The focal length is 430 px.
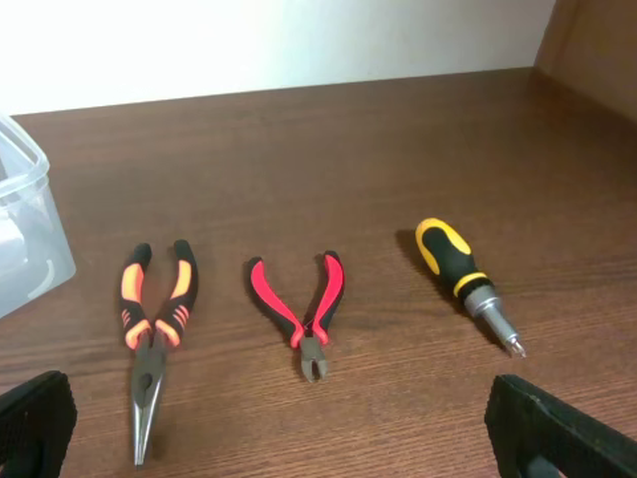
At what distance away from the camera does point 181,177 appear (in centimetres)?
42.6

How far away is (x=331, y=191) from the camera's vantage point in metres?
0.418

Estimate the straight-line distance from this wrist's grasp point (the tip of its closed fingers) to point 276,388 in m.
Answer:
0.173

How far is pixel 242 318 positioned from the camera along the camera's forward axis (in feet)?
0.972

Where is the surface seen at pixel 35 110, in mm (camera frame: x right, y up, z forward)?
(-370, 168, 527)

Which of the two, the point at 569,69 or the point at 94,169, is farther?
the point at 569,69

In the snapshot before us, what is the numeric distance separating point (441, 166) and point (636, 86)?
303 millimetres

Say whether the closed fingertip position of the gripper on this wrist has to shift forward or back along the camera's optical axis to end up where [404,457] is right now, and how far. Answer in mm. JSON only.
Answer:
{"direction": "forward", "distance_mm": 138}

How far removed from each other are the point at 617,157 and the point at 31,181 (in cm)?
55.6

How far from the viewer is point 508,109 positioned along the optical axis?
578mm

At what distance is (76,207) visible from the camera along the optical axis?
0.380 m

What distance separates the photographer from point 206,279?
32.1cm

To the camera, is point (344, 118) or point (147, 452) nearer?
point (147, 452)

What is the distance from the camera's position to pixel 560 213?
16.14 inches

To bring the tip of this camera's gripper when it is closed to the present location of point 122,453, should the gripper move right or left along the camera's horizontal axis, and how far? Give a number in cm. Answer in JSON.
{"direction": "left", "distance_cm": 9.6}

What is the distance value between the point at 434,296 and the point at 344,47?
0.418 meters

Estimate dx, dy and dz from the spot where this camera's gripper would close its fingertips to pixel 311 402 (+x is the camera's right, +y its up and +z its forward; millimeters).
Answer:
(4, -61, 158)

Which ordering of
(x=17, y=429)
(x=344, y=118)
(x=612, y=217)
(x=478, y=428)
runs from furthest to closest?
(x=344, y=118), (x=612, y=217), (x=478, y=428), (x=17, y=429)

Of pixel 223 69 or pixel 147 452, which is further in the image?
pixel 223 69

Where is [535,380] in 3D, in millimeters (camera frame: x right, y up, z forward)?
(131, -86, 274)

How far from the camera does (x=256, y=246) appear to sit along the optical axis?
35.3 centimetres

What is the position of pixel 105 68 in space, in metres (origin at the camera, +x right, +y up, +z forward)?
(-0.271, 0.217, 0.522)

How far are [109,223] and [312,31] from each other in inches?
14.94

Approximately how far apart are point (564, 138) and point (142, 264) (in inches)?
19.01

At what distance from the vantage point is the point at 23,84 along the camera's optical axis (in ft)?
1.650

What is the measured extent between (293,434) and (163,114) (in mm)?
438

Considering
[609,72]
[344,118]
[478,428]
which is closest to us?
[478,428]
